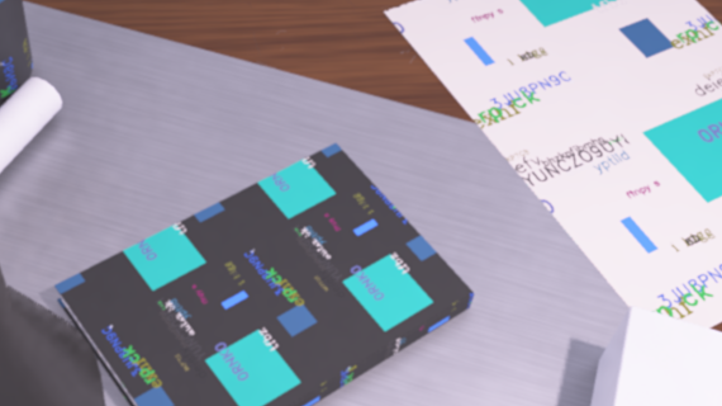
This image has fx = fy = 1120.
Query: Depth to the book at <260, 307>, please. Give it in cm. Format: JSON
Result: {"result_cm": 59.2}
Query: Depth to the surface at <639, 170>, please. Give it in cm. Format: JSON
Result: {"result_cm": 70.3}
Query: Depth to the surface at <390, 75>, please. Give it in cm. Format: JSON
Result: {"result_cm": 73.0}
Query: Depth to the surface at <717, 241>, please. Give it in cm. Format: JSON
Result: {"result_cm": 67.5}
